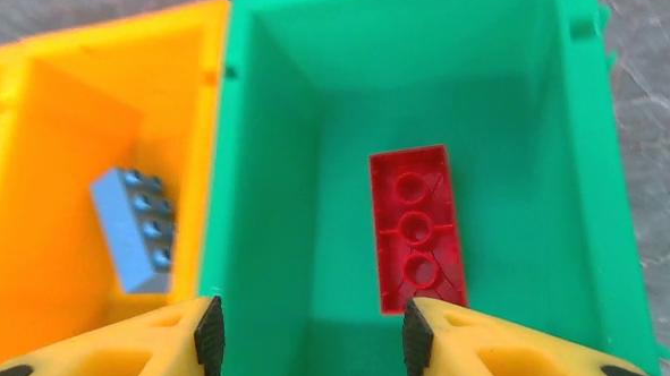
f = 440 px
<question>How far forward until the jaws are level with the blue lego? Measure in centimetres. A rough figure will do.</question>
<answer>Approx. 12 cm</answer>
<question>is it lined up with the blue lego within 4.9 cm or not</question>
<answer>No</answer>
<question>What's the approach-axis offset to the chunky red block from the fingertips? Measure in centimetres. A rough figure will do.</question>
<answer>Approx. 7 cm</answer>
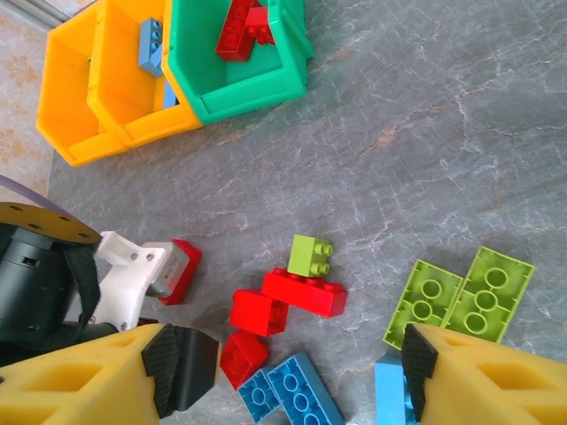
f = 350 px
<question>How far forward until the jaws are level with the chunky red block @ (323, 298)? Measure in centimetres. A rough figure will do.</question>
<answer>Approx. 14 cm</answer>
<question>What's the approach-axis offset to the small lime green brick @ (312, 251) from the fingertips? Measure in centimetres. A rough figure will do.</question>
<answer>Approx. 16 cm</answer>
